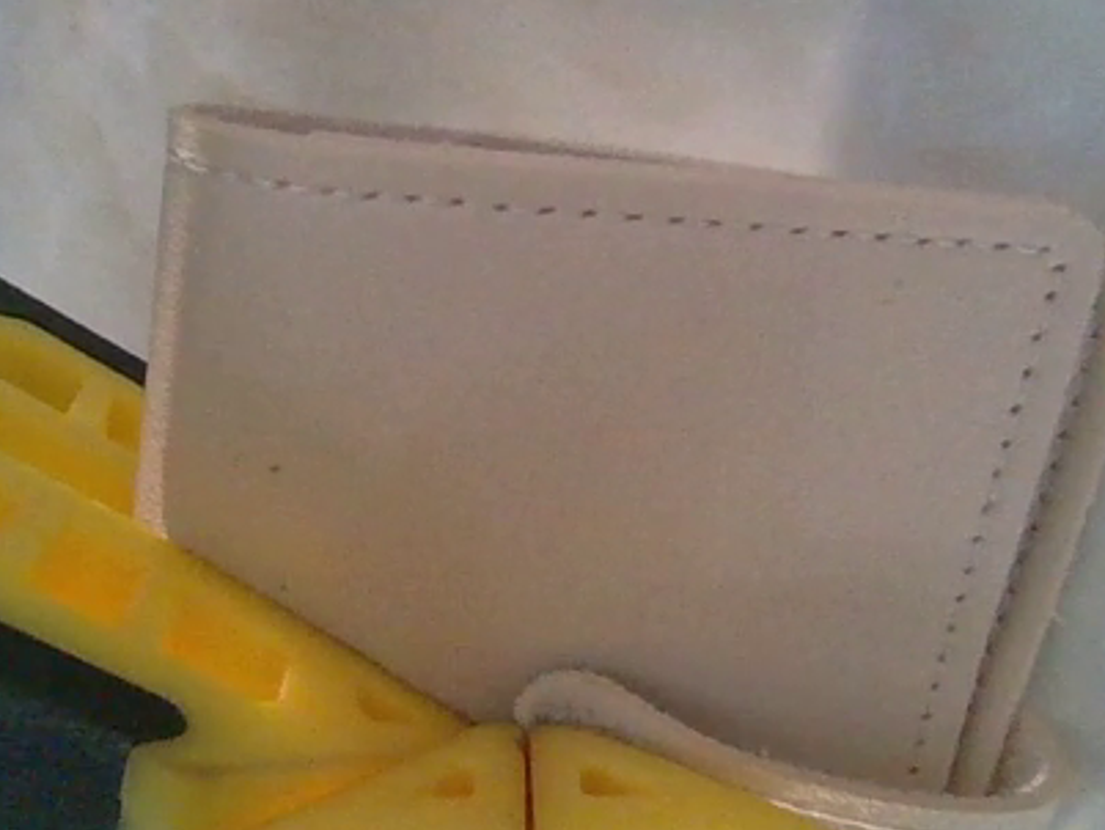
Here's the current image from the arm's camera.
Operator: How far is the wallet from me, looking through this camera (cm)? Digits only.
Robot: 8.4
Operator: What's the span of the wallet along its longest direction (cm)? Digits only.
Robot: 7.7
